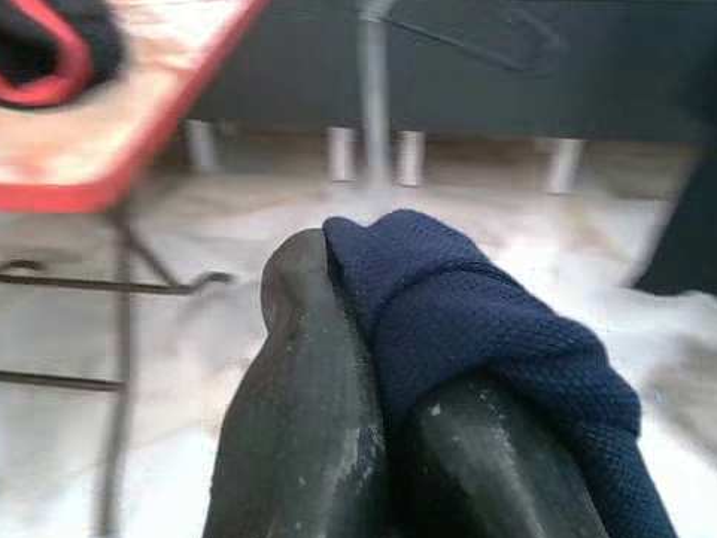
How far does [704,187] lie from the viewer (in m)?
0.99

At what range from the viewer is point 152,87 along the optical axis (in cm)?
43.5

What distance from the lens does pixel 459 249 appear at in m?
0.07

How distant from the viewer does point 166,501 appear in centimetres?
92.7

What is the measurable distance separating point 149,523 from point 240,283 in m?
0.55

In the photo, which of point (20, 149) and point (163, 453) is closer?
point (20, 149)

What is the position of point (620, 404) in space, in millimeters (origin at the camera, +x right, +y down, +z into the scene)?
(27, 14, 63)

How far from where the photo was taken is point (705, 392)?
110.4cm

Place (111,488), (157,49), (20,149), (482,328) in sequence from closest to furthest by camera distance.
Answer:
(482,328) < (20,149) < (157,49) < (111,488)

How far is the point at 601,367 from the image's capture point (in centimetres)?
6.4

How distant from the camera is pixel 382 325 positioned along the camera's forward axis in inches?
2.65

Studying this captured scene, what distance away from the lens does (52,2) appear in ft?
1.36

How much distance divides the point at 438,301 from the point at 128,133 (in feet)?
1.20

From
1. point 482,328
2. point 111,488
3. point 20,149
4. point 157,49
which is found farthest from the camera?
point 111,488

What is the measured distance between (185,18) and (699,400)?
41.02 inches

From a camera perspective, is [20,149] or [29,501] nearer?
[20,149]

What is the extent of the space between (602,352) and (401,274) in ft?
0.07

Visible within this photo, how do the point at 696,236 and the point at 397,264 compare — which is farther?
the point at 696,236

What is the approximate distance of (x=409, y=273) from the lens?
0.07 m

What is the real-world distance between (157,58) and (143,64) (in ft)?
0.04

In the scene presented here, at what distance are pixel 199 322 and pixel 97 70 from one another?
855 mm

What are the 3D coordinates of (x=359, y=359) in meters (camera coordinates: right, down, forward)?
(0.000, 0.009, 0.063)

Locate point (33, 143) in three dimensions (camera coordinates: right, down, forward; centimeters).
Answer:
(-21.1, -8.1, 37.0)
